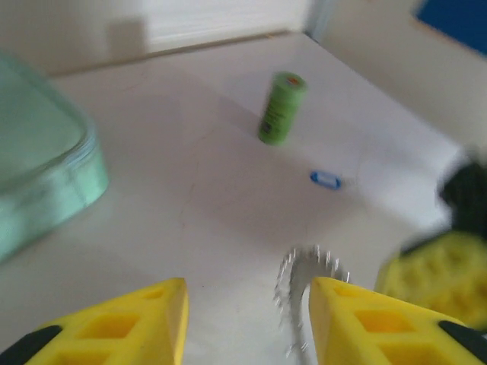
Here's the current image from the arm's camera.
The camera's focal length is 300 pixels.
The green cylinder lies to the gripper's right.
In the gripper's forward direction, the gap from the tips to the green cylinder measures 36.1 centimetres.
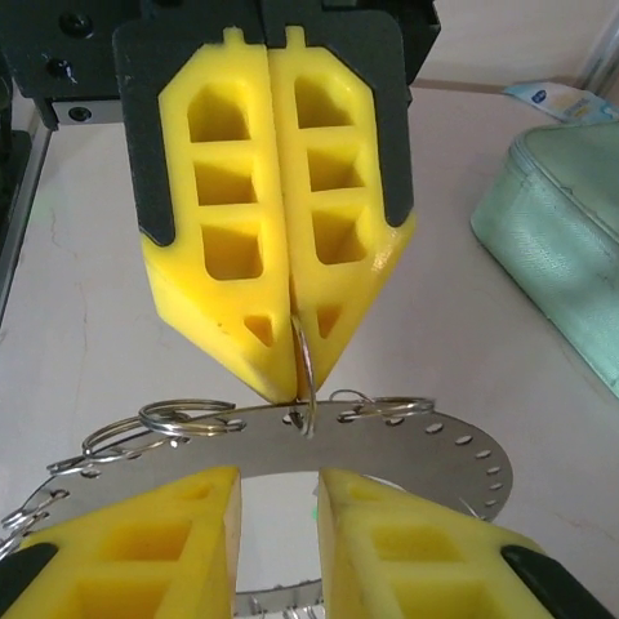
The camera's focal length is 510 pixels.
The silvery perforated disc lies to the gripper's right.
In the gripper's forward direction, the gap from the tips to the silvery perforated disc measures 2.1 centimetres.
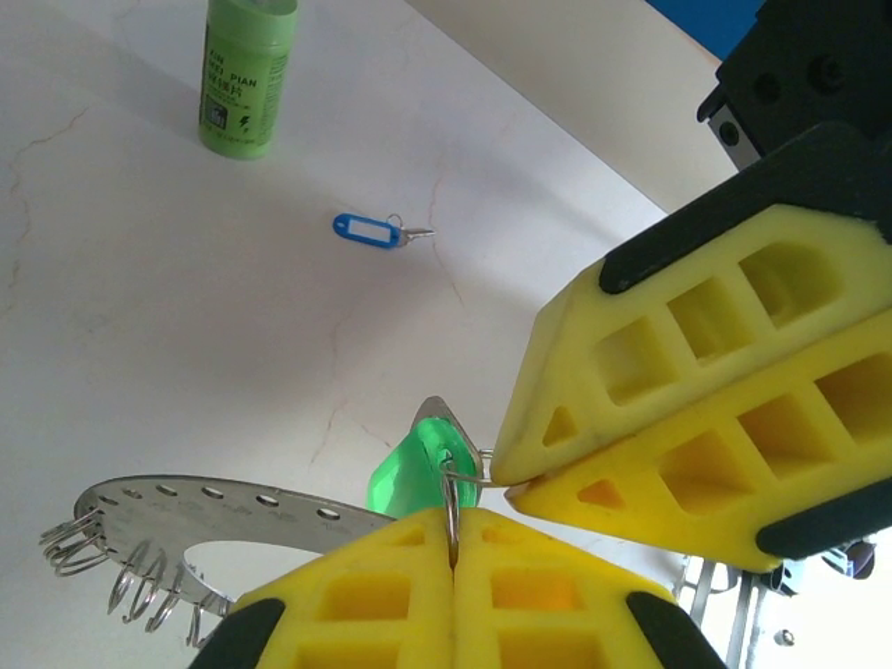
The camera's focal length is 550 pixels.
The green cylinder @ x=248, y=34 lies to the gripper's left.
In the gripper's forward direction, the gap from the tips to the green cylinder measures 28.8 centimetres.
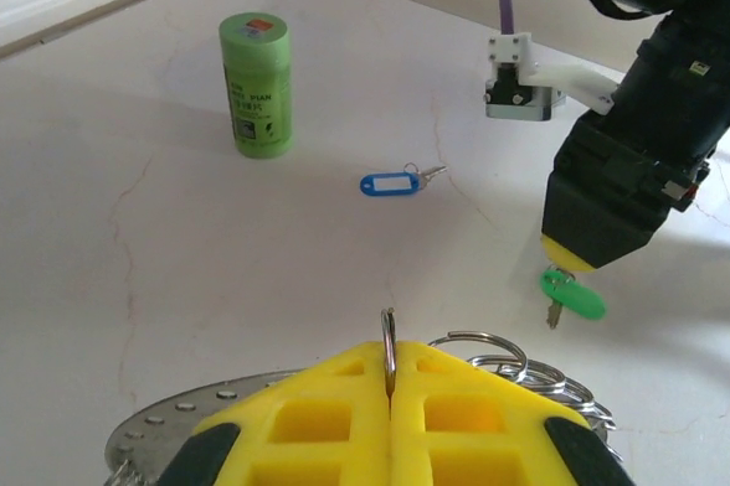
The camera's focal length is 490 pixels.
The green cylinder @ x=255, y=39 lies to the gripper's left.
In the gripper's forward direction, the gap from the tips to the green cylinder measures 28.3 centimetres.
